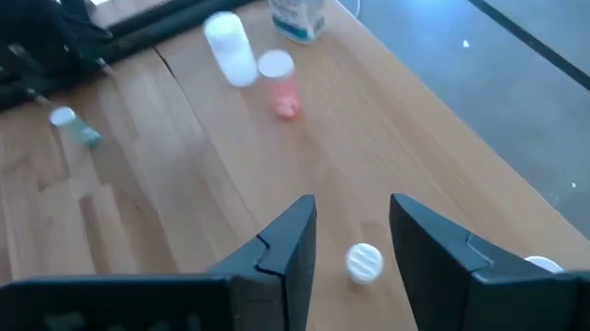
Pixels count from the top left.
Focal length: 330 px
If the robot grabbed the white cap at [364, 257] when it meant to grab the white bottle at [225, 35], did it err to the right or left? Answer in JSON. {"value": "right"}
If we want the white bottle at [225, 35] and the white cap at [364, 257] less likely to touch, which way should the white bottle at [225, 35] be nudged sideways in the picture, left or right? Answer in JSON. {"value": "left"}
